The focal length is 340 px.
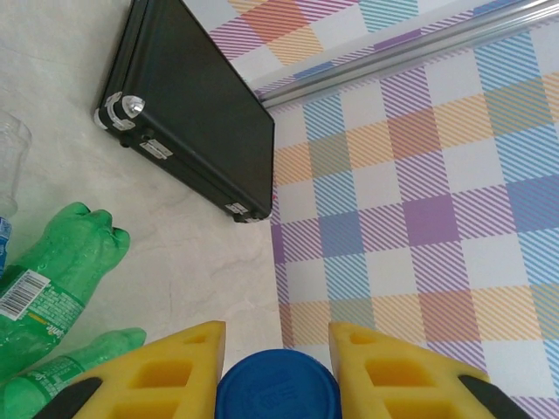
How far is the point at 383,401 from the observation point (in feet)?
0.183

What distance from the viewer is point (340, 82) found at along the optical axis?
732 mm

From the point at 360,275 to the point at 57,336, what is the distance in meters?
0.558

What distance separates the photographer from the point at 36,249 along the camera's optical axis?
0.250 meters

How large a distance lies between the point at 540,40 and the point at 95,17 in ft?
2.326

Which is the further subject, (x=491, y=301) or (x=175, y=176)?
(x=491, y=301)

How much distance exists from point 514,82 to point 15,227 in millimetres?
764

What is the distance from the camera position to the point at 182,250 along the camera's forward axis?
45.0 centimetres

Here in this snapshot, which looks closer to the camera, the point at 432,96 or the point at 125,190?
the point at 125,190

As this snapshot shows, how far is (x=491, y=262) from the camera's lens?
23.43 inches

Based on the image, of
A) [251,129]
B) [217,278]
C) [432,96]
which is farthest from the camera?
[432,96]

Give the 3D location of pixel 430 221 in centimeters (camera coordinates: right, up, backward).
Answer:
(29.5, -2.0, -64.7)

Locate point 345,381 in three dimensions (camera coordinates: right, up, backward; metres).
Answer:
(0.015, -0.036, -0.072)

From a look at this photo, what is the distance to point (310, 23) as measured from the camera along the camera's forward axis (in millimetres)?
594

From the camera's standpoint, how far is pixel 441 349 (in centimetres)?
61.2

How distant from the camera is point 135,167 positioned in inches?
15.90

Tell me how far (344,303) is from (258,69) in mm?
513

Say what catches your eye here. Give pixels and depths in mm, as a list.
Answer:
- blue cap (279,388): 77 mm
